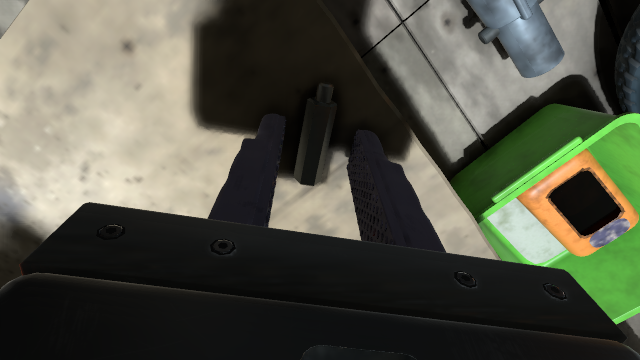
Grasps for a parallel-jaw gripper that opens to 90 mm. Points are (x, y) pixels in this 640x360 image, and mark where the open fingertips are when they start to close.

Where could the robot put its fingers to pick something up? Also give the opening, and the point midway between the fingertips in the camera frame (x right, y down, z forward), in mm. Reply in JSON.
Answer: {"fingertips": [[281, 125], [350, 138]], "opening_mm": 38, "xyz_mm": [-2, -26, 191]}

